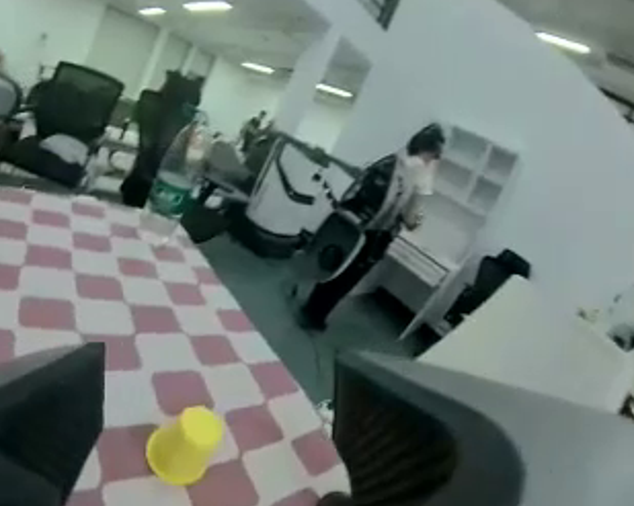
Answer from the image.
The spot at pixel column 436, row 150 or the spot at pixel column 386, row 343: which one is farther away from the camera?
the spot at pixel column 386, row 343
Is the distance from the camera to the spot at pixel column 195, row 238 smaller than the distance from the camera to the spot at pixel column 411, row 111?
yes
Camera-wise, the spot at pixel column 126, row 386 or the spot at pixel column 216, row 238, which is closer?
the spot at pixel column 126, row 386
